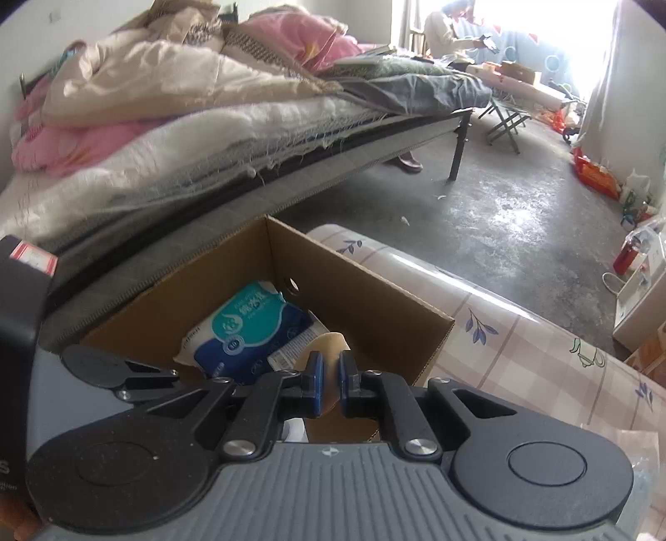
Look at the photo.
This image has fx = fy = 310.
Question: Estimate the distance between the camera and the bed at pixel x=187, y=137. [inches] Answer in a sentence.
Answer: The depth is 17.1 inches.

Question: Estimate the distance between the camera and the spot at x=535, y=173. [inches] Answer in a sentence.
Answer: The depth is 59.2 inches.

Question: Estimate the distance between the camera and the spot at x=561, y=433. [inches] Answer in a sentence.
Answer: The depth is 2.1 inches.

